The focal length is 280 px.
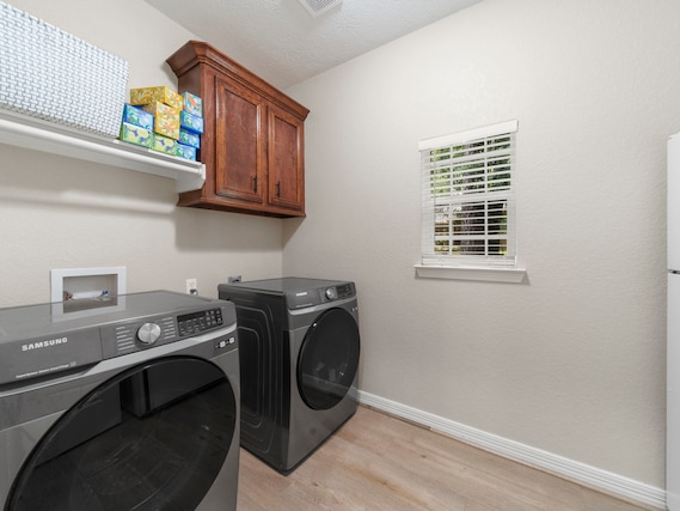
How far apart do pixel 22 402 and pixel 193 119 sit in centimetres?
141

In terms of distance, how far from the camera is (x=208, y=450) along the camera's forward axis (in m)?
1.06

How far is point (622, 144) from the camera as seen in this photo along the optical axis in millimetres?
1238

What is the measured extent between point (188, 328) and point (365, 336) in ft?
4.39

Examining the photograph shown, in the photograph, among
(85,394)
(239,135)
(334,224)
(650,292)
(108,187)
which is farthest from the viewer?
(334,224)

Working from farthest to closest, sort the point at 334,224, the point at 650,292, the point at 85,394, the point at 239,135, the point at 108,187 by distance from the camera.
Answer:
the point at 334,224, the point at 239,135, the point at 108,187, the point at 650,292, the point at 85,394

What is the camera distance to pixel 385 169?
1952 millimetres

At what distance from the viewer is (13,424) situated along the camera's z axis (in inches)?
27.0

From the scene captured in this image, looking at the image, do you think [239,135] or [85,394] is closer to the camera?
[85,394]

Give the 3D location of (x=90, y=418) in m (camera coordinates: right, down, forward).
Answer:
(-0.67, 0.44, 0.80)

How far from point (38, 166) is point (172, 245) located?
2.17ft

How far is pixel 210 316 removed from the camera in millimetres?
1080

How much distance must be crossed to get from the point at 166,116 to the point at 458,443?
7.91 ft

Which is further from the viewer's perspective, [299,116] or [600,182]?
[299,116]

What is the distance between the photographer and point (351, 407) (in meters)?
1.90

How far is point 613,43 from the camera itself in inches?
49.2

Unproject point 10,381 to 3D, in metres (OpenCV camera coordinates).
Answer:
(-0.75, 0.29, 0.69)

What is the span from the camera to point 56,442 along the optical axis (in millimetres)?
751

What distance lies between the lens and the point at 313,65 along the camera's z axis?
2.16m

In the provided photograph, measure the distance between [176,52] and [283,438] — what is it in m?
2.26

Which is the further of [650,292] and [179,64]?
[179,64]

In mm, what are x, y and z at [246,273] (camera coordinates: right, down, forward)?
(-720, 139, 2253)

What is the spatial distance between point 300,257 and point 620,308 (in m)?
2.03
